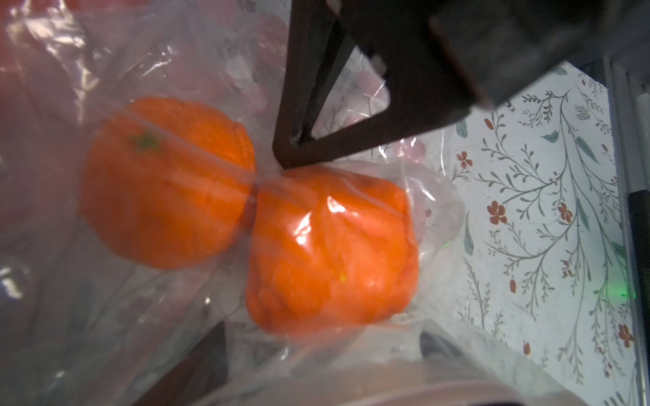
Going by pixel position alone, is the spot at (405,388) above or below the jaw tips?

below

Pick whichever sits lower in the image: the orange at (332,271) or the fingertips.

the fingertips

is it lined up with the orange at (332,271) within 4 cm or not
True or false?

true

